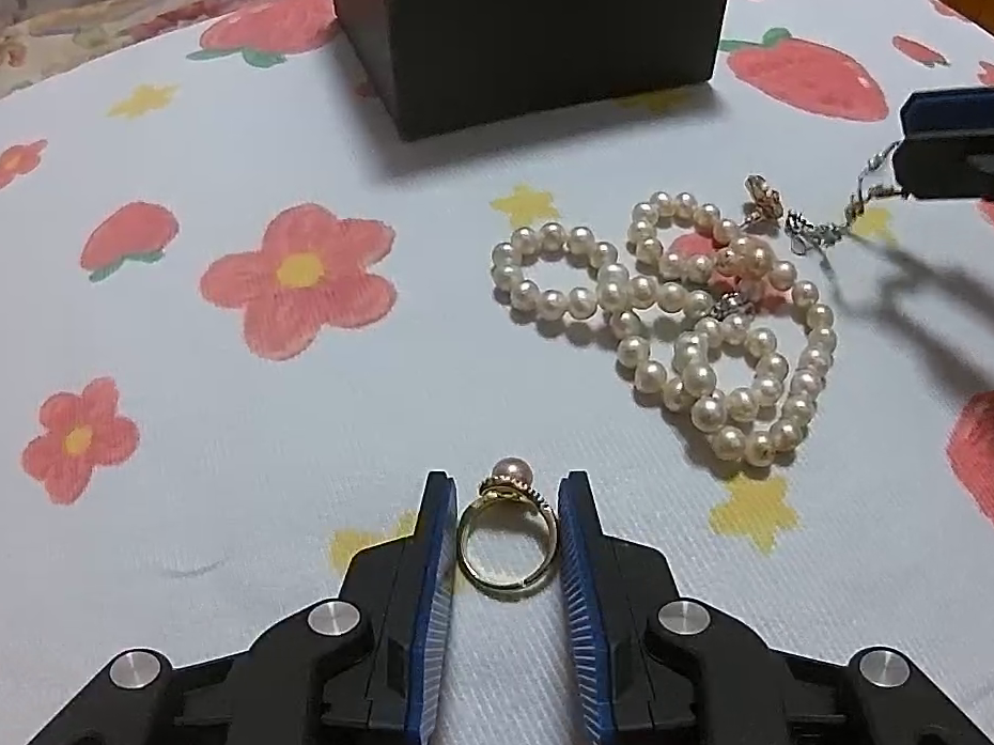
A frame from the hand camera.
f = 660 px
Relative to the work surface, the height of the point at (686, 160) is 0 inches.
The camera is 5 inches above the work surface.
